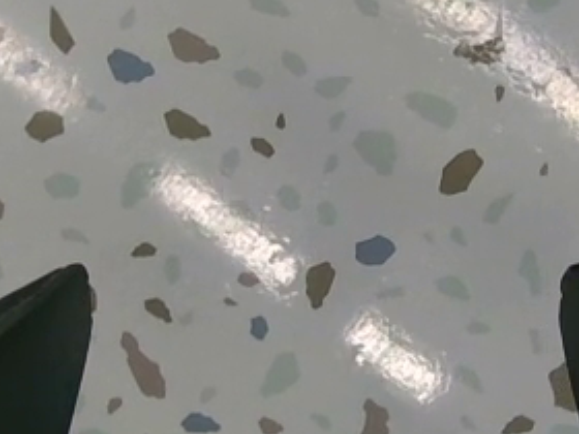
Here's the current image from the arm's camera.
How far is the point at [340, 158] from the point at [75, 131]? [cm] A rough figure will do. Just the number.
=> 11
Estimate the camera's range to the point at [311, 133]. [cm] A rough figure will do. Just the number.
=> 32
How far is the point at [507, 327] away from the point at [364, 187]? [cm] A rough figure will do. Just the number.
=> 8
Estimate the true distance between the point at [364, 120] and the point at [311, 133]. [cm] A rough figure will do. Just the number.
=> 2
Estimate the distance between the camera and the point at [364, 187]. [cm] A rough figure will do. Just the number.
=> 32
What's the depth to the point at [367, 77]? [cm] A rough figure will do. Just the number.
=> 31
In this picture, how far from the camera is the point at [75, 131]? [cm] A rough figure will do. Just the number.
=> 33
